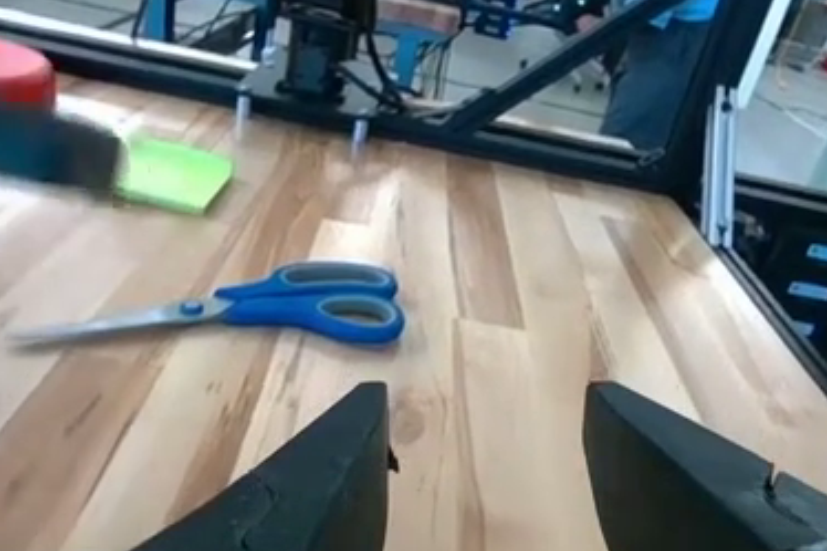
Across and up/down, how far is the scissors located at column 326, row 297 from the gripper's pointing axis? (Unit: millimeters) The in-plane displacement from the gripper axis to the scissors located at column 326, row 297 amounts to 69 mm to the left and 76 mm down.
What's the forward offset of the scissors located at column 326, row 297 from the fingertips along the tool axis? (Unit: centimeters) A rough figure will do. The fingertips would come level with the scissors located at column 326, row 297 after a forward move of 26 cm.
